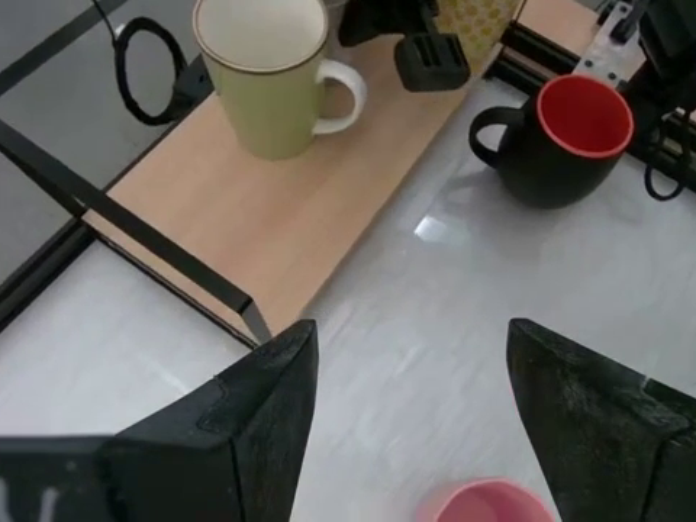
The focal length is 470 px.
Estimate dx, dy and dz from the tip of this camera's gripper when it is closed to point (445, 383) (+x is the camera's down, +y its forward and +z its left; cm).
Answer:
(8.7, 29.8, -7.0)

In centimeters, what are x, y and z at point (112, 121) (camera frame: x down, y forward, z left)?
(-43.1, 148.1, 72.4)

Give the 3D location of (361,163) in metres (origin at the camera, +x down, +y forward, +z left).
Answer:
(-0.089, 0.429, -0.013)

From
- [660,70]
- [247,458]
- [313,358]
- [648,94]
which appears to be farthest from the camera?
[648,94]

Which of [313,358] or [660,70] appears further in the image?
[660,70]

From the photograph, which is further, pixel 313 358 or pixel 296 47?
pixel 296 47

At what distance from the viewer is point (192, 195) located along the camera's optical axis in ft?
1.339

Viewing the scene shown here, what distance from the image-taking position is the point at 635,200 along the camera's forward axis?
0.489 metres

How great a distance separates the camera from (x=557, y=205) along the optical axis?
443mm

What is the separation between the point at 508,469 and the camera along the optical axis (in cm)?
38.3

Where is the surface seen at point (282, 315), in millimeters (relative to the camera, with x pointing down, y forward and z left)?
(43, 373, 51)

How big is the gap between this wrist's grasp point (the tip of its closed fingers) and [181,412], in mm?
58

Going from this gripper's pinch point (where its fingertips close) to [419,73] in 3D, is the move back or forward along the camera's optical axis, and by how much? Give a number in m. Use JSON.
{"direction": "forward", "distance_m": 0.207}

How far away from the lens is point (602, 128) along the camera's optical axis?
0.409 meters

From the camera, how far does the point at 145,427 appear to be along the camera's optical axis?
63 millimetres

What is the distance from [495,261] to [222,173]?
0.268 m

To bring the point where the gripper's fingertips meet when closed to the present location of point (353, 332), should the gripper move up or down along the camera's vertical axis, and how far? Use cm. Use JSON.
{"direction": "down", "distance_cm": 4.4}

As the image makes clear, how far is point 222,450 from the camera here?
2.24 inches

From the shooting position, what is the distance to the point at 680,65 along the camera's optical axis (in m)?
0.403

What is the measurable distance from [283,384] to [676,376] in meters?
0.474

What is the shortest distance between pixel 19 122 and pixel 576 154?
5.371 ft

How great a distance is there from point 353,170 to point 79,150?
1318mm

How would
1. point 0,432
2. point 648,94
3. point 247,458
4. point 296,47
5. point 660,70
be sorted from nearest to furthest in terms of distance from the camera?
point 247,458, point 296,47, point 0,432, point 660,70, point 648,94

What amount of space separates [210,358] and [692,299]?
466mm

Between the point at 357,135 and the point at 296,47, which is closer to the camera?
the point at 296,47

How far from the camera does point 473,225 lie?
466 millimetres

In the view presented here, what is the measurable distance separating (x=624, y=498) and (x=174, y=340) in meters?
0.394
